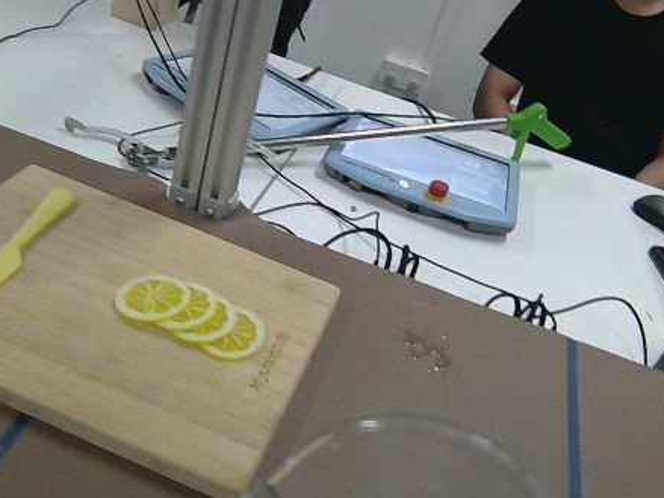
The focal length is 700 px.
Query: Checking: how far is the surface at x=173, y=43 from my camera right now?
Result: Maybe 1.288 m.
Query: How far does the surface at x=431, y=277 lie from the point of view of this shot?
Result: It's roughly 0.907 m from the lens.
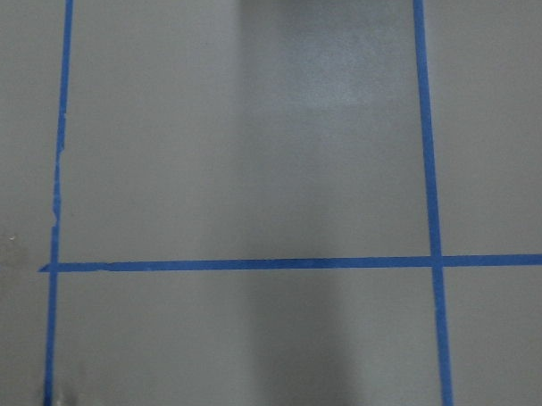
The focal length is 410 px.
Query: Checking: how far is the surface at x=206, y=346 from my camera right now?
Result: Maybe 0.415 m.
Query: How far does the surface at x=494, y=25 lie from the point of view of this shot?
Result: It's roughly 0.401 m from the lens.
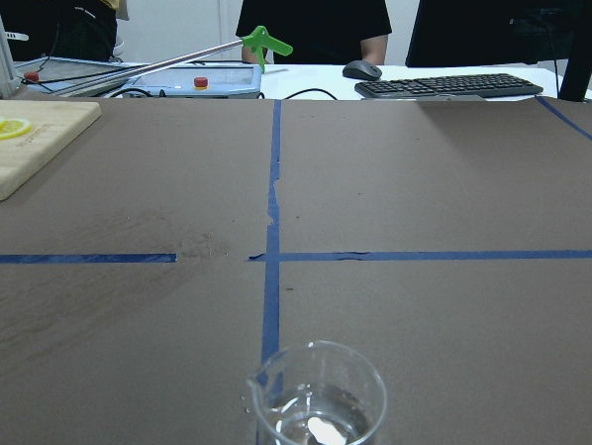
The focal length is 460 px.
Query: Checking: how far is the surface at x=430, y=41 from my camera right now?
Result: Maybe 0.700 m.
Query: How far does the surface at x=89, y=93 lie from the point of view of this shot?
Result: It's roughly 0.970 m from the lens.
